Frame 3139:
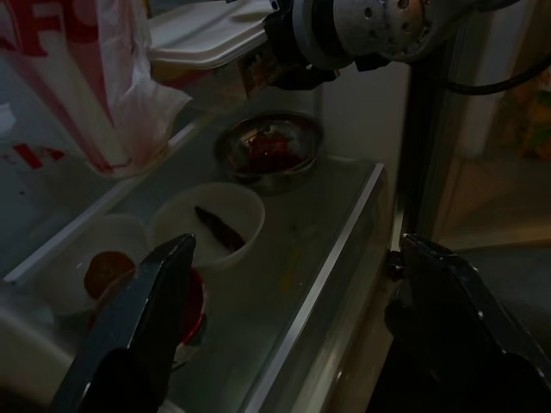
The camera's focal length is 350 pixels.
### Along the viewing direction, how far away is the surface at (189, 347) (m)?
~0.352 m.

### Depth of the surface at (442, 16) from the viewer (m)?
~0.208 m.

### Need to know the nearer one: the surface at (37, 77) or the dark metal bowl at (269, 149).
The surface at (37, 77).

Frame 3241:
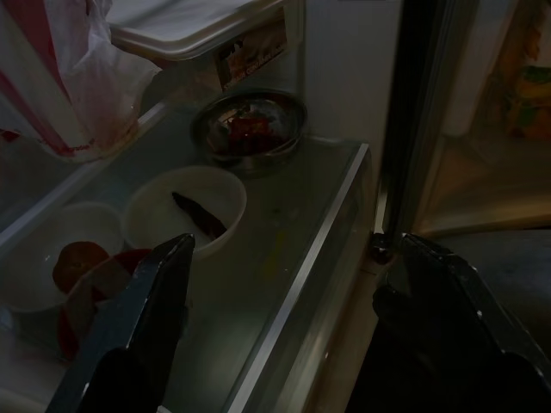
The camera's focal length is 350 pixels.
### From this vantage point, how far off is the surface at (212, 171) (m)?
~0.497 m.

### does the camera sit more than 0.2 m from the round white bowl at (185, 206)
Yep.

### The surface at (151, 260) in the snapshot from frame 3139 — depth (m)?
~0.086 m.

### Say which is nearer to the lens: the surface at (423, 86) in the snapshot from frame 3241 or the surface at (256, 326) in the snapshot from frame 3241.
The surface at (256, 326) in the snapshot from frame 3241.

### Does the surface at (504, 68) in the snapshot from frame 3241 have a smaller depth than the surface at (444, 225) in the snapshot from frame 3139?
Yep.

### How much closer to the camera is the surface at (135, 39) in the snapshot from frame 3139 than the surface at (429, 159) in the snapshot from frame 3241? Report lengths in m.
0.309 m.

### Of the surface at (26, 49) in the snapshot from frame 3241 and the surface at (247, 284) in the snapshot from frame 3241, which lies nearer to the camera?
The surface at (26, 49) in the snapshot from frame 3241.

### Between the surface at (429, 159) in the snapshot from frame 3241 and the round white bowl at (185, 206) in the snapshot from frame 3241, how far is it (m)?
~0.378 m.

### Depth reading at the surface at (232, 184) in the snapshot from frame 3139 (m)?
~0.530 m.

